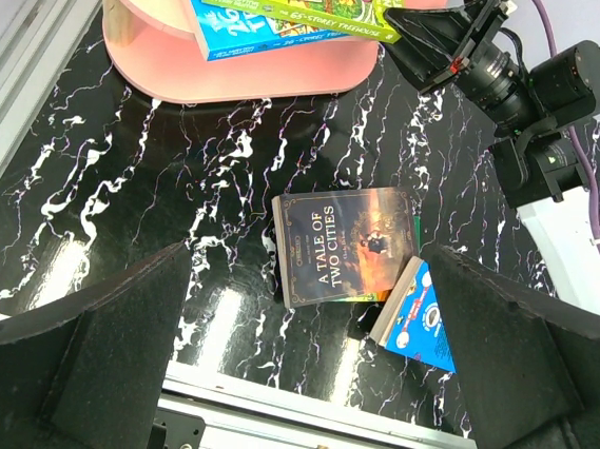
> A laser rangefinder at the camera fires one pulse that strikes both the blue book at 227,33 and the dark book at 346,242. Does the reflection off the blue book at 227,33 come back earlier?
yes
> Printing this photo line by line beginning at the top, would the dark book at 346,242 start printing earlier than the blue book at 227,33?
no
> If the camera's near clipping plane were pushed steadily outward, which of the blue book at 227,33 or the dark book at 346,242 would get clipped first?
the blue book
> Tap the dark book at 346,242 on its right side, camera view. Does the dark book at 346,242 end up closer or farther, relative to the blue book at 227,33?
closer
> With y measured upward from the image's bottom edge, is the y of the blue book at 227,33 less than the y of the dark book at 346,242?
no
